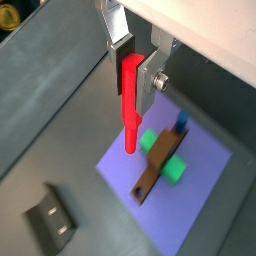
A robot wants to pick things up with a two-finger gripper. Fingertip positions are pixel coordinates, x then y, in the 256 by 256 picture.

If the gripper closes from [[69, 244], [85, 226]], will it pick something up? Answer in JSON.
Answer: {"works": false, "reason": "slips"}

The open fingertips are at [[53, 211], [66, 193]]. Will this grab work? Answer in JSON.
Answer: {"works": true}

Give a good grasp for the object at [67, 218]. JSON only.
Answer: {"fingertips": [[52, 210], [71, 199]]}

